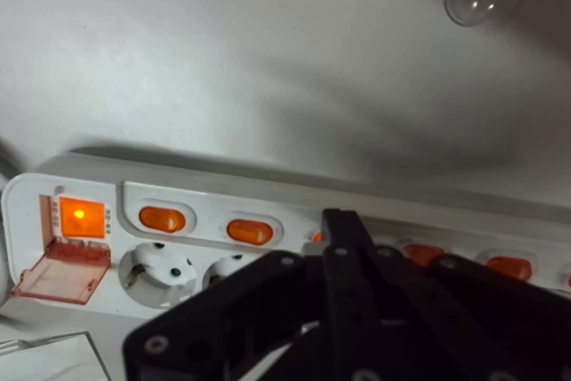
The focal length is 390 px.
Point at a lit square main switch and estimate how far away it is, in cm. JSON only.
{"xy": [82, 218], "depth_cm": 18.7}
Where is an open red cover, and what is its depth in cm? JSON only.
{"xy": [66, 272], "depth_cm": 18.2}
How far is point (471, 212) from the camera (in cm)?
20.8
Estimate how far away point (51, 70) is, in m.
0.196
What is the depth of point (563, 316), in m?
0.097
